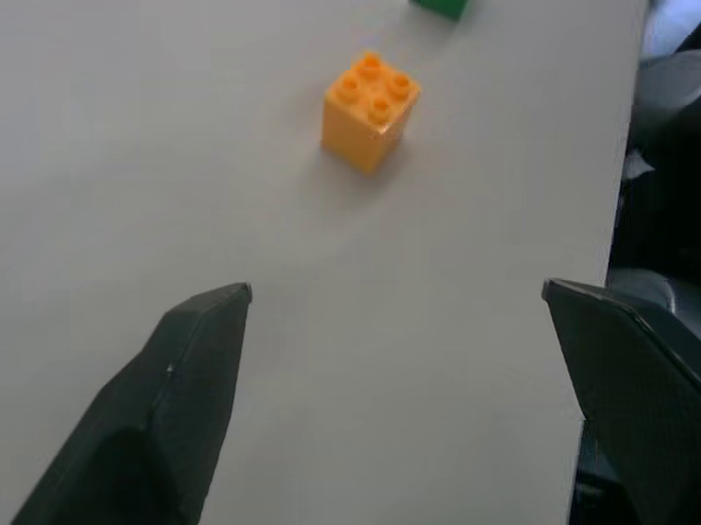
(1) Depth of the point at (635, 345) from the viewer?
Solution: About 2.7 inches
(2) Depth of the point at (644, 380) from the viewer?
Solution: About 2.6 inches
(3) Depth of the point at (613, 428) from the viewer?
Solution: About 2.9 inches
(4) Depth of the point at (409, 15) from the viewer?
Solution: About 9.3 inches
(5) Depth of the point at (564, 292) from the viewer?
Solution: About 3.7 inches
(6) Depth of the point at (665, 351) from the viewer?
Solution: About 2.5 inches
